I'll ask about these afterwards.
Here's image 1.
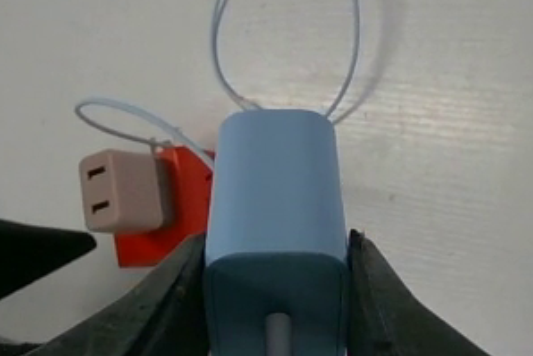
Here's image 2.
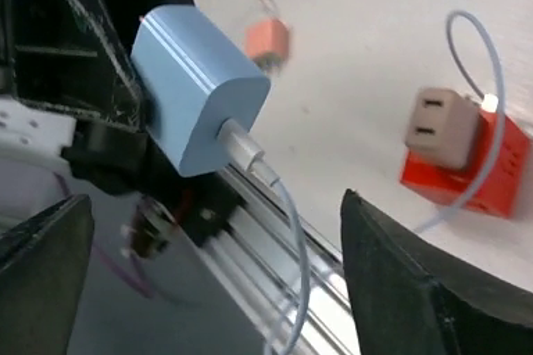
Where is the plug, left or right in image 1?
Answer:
left
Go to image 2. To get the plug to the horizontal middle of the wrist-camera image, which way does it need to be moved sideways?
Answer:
left
